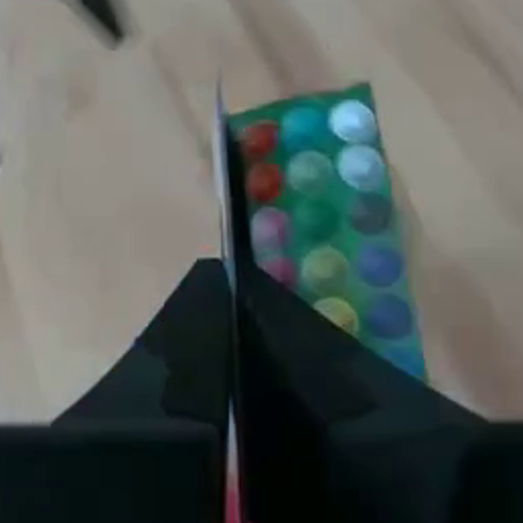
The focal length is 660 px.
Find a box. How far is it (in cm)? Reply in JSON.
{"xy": [327, 221], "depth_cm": 10.8}
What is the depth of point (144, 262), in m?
0.308
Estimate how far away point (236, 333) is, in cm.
8.5
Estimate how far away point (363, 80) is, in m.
0.259
